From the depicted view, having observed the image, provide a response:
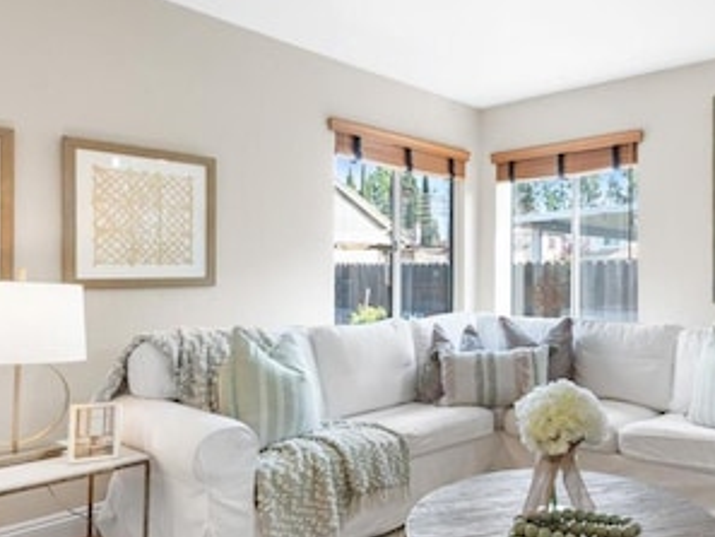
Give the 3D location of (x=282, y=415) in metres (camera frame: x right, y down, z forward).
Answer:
(-0.27, 0.59, 2.83)

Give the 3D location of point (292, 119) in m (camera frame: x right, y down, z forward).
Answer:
(-0.32, -0.82, 3.93)

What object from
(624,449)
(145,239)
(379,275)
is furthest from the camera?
(379,275)

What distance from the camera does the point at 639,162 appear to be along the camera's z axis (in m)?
3.95

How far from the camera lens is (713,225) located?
11.6ft

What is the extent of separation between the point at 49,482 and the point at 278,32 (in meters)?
2.40

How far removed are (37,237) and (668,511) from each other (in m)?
2.66

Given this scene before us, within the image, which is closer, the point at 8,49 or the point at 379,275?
the point at 8,49

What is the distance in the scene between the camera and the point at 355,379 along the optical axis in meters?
3.42

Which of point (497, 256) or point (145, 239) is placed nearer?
point (145, 239)

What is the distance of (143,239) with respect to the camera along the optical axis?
3.38 meters

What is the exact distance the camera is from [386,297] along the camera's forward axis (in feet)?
14.7

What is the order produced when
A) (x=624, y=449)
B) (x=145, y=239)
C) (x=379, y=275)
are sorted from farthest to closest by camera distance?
(x=379, y=275) → (x=145, y=239) → (x=624, y=449)

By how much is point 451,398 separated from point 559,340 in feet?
2.37

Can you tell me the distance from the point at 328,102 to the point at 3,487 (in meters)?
2.55

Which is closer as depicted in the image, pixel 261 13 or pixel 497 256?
pixel 261 13

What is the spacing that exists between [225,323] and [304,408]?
90 centimetres

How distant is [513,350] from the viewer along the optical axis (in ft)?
11.8

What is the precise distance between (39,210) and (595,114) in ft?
10.2

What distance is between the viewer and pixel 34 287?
102 inches

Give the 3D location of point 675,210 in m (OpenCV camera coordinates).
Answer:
(1.91, -0.35, 3.76)

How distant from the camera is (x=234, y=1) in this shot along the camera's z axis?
3394 millimetres

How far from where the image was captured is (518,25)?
11.0 ft
